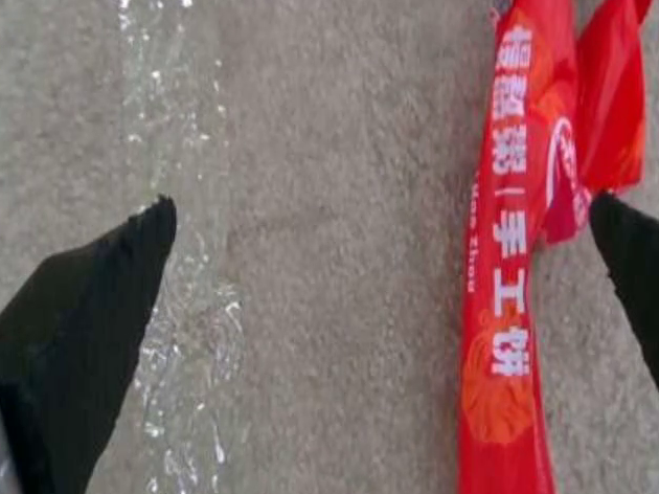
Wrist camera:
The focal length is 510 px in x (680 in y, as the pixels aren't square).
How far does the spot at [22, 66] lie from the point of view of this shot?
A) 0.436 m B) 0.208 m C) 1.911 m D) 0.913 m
B

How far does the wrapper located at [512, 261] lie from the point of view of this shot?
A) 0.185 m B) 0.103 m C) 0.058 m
A

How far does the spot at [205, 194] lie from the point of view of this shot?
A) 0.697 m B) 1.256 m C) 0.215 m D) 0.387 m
C

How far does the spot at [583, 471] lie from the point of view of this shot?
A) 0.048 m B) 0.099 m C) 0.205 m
C

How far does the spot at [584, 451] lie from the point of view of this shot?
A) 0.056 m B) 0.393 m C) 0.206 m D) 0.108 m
C

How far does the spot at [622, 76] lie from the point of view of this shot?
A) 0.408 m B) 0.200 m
B

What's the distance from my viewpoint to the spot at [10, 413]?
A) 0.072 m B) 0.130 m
A

